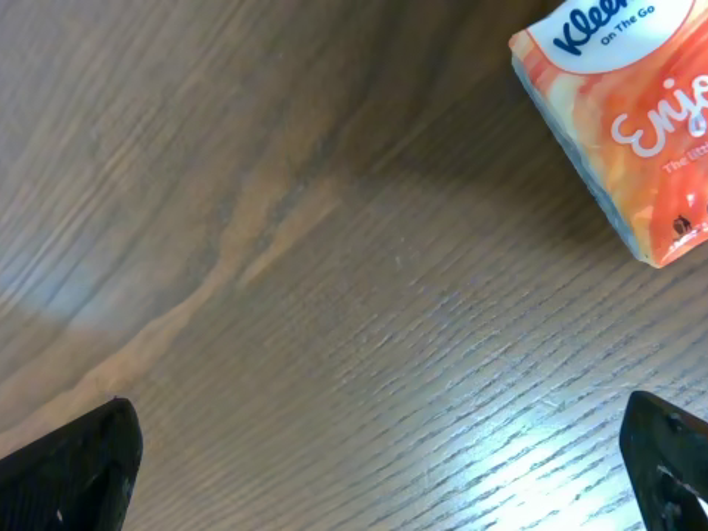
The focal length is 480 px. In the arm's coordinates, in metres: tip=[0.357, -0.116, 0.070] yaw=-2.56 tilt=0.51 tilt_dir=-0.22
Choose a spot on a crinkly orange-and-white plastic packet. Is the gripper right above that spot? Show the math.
Crinkly orange-and-white plastic packet: pixel (686, 89)
Going straight down, the gripper lands at: (455, 347)
Gap right in the image ≈ 0.061 m
Gap up in the image ≈ 0.074 m
Image right, in the arm's axes = (cos(yaw), sin(yaw)) = (cos(-2.56), sin(-2.56)) = (-0.836, -0.549)
Image up, in the arm's axes = (-sin(yaw), cos(yaw)) = (0.549, -0.836)
Move = gap right × image right + gap up × image up = 0.061 × (-0.836, -0.549) + 0.074 × (0.549, -0.836) = (-0.010, -0.095) m
New position = tip + move = (0.357, -0.116) + (-0.010, -0.095) = (0.347, -0.211) m
Length of the move = √((-0.010)² + (-0.095)²) = 0.096 m
Lined up (within 0.02 m)? 0.096 ≥ 0.02, so no
